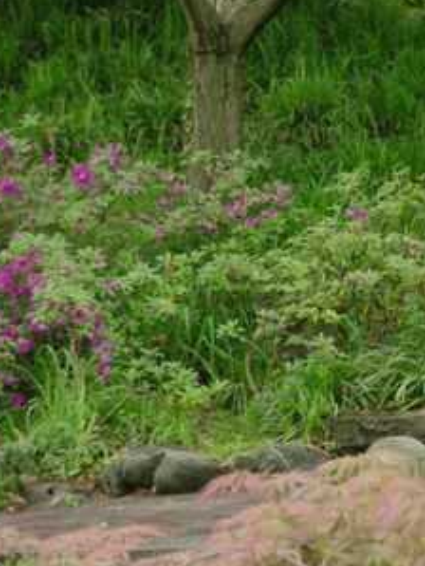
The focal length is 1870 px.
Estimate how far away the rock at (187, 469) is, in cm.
1058.6
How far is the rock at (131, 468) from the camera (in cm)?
1058.6
